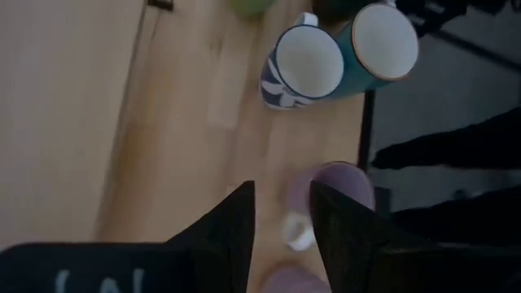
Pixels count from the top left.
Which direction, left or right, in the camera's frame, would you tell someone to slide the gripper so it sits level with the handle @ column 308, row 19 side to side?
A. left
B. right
B. right
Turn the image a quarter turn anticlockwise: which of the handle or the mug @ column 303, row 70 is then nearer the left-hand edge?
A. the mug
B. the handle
B. the handle
